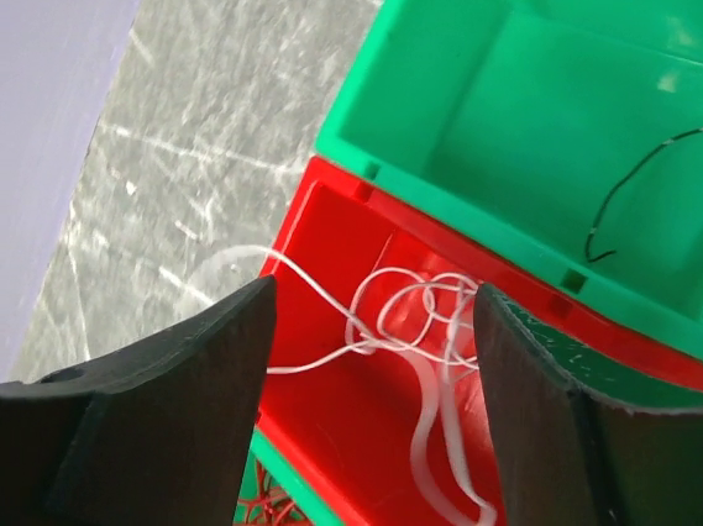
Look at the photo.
Relative to my fingers, the green plastic bin at pixel (528, 62) is on my right.
The forward distance from the fingertips along the tool axis to the green plastic bin at pixel (528, 62) is 14 centimeters.
Straight-line range from the fingertips to the bright red plastic bin at pixel (341, 417): 11 centimeters.
